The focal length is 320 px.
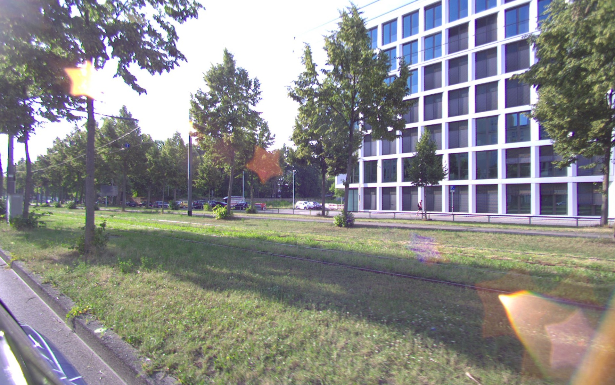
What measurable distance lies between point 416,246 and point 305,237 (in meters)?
4.11

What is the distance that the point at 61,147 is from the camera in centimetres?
4702

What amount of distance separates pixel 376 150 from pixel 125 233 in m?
32.5

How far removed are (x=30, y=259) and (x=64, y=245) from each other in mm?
1591

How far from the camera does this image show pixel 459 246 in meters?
9.68

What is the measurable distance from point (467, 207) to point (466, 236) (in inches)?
995

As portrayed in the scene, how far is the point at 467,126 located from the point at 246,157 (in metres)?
24.5

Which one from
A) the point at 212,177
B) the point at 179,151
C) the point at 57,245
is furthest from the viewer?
the point at 179,151

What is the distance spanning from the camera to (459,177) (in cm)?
3465

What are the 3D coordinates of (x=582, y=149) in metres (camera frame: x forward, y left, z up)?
(17.29, -15.13, 2.17)

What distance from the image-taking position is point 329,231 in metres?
14.8

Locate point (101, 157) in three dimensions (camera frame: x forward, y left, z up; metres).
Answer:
(36.37, 22.89, 3.78)

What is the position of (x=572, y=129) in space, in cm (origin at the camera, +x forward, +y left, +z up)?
(1769, -1491, 332)

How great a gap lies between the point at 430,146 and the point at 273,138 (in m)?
18.6

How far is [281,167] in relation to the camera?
37181mm

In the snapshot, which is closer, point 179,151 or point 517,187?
point 517,187

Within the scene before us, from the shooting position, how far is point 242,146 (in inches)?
794

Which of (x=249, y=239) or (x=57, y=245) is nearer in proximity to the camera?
(x=57, y=245)

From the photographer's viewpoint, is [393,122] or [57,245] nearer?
[57,245]

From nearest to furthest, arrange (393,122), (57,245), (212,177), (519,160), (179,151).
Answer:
(57,245), (393,122), (519,160), (212,177), (179,151)

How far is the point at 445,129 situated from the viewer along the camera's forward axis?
35440 millimetres

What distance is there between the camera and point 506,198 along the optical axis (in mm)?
31626

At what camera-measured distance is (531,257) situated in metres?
7.48
